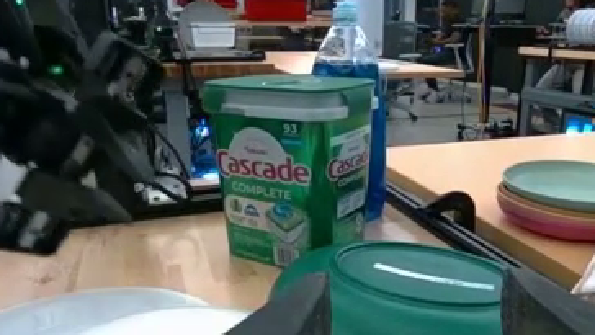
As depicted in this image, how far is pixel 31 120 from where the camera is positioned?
1.352 ft

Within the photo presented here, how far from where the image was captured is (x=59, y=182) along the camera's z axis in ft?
1.356

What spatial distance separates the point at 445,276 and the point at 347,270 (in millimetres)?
80

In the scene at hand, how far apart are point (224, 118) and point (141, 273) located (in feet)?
0.600

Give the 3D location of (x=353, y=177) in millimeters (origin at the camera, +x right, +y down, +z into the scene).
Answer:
(63, 11, 581)

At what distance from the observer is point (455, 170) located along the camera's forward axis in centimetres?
94.4

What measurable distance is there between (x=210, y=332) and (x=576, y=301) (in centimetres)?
36.5

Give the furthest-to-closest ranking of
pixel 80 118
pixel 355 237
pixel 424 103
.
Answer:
pixel 424 103 > pixel 355 237 > pixel 80 118

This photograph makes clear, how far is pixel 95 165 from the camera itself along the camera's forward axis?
43.9 centimetres

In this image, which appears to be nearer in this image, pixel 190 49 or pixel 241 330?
pixel 241 330

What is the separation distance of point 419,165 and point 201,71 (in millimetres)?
1525

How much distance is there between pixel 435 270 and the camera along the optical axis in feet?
1.390

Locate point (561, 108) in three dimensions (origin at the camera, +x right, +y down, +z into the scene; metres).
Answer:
(1.654, -0.374, 3.178)

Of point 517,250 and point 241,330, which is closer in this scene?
point 241,330

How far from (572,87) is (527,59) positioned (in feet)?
1.215

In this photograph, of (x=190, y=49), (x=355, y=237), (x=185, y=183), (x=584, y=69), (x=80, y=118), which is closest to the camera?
(x=80, y=118)

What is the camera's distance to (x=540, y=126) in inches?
137.32

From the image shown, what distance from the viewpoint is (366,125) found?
57.8 centimetres

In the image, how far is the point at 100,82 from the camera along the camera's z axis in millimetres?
426

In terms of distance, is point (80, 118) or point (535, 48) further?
point (535, 48)

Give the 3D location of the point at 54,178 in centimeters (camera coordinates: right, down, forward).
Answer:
(-17.4, 1.0, 41.1)

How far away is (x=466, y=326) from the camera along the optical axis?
1.075 ft

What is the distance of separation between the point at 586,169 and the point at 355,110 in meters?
0.399
